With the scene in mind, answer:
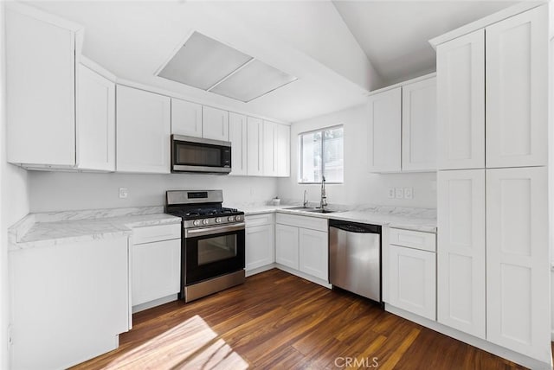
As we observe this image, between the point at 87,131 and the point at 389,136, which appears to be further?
the point at 389,136

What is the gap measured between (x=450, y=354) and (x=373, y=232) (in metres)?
1.06

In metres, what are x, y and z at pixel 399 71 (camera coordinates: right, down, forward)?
(1.46, -1.35, 2.87)

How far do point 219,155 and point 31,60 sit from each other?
1896 millimetres

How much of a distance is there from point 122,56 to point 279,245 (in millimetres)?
2804

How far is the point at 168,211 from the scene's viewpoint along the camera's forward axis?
3014mm

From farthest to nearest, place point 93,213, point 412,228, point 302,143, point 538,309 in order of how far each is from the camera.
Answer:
point 302,143 → point 93,213 → point 412,228 → point 538,309

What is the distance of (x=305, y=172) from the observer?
13.5 ft

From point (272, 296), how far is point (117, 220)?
183cm

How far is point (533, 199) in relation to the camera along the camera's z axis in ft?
5.22

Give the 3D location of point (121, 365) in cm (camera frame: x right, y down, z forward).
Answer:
(-108, 125, 167)

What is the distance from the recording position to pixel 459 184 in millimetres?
1901

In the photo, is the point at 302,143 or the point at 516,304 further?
the point at 302,143

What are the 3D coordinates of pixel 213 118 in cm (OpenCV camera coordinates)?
(-85, -90, 322)

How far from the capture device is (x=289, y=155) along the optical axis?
4266 mm

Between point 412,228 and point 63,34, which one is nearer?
point 63,34

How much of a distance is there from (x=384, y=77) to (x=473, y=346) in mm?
2843

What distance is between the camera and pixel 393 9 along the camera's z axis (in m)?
2.25

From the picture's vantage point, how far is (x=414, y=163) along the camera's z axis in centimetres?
247

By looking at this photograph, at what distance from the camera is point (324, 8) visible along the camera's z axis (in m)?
2.23

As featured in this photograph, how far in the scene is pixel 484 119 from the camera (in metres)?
1.79

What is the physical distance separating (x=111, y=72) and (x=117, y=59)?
30 centimetres

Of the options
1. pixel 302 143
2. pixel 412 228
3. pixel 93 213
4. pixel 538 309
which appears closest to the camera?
pixel 538 309
